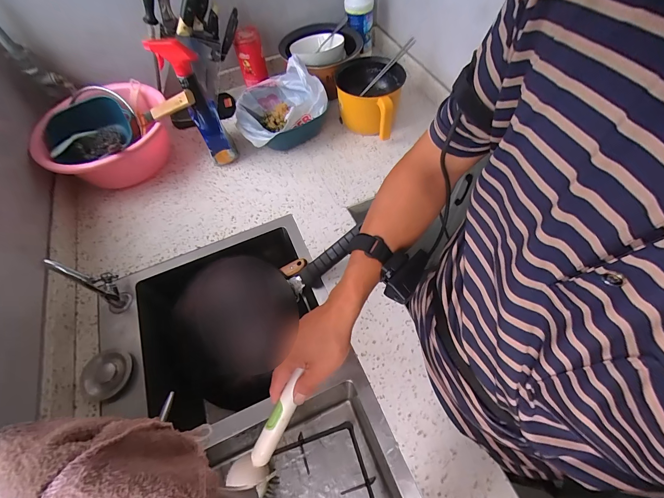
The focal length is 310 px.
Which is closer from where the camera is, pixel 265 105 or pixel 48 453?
pixel 48 453

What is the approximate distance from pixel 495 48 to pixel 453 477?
528 mm

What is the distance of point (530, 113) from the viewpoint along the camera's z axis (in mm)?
220

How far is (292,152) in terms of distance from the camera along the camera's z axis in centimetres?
79.9

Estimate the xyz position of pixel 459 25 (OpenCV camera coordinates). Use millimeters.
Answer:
(309, -545, 748)

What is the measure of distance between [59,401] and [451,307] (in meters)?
0.621

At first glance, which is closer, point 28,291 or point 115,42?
point 28,291

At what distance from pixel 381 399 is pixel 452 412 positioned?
111 mm

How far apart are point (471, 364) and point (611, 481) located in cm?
14.3

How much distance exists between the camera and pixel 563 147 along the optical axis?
7.85 inches

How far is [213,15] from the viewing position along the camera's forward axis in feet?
2.280

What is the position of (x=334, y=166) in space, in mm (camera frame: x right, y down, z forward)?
(6, -207, 770)

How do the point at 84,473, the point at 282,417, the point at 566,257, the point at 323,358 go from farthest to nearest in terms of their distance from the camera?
the point at 282,417 → the point at 323,358 → the point at 566,257 → the point at 84,473

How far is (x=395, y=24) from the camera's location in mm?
803

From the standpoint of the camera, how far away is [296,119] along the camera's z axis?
750mm

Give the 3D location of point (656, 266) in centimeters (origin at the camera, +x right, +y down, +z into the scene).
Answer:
(17.6, 1.0, 16.6)

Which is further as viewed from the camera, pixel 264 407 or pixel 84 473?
pixel 264 407

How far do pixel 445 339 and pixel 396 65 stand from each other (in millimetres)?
686

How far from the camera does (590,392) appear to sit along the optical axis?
0.217 m

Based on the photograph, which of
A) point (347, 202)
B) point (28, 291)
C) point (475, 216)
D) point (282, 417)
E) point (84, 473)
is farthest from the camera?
point (347, 202)

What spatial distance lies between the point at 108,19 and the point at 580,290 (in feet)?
3.268

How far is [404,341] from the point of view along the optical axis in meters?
0.540

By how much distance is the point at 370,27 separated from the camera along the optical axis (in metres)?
0.909
